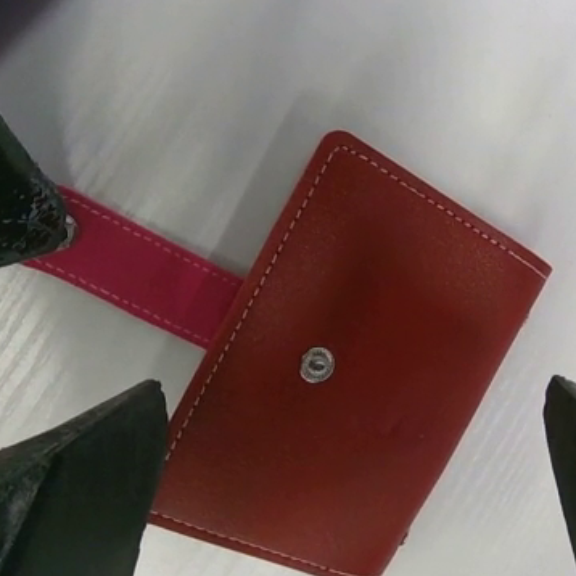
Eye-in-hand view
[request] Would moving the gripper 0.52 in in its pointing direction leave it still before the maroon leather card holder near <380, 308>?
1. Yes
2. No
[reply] 1
